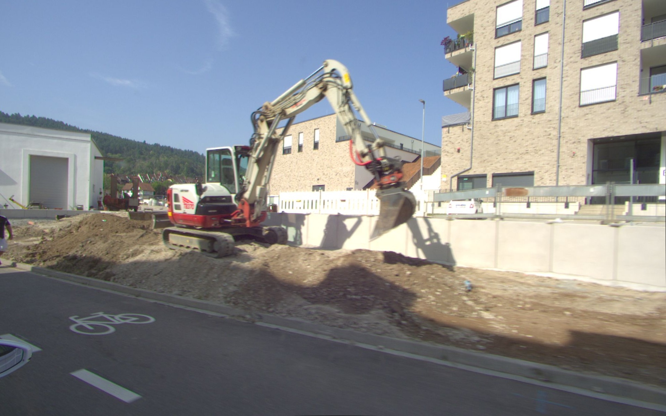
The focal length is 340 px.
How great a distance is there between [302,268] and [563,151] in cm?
2373

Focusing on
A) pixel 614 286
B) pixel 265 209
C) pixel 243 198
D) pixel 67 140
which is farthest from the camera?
pixel 67 140

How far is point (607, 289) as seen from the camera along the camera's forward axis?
6.12m

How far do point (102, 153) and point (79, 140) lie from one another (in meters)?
8.99

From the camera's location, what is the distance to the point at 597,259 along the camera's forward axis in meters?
6.40

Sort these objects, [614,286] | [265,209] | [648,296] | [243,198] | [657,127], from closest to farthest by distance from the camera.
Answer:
[648,296], [614,286], [243,198], [265,209], [657,127]

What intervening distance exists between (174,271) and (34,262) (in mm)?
6120

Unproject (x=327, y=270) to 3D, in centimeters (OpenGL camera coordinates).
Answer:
(-12, -102, -647)

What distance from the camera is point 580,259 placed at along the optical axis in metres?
6.54

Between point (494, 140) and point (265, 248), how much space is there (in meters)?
23.8

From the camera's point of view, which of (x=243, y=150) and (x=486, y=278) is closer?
(x=486, y=278)

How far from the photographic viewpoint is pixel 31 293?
6.68 m

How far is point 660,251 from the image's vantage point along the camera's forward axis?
596 centimetres

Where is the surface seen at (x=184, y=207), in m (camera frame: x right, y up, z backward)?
(-3.61, 0.15, -8.25)

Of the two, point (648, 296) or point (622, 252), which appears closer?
point (648, 296)

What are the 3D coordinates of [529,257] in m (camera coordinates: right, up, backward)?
(4.03, -0.85, -6.98)

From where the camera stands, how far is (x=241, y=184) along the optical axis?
8.81 m

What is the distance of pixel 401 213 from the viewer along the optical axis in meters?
6.12

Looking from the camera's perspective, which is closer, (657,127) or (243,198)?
(243,198)

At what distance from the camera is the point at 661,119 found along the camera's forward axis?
19.8 meters

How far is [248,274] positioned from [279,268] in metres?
0.64

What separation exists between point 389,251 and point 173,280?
14.6 ft

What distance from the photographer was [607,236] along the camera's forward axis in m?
6.34
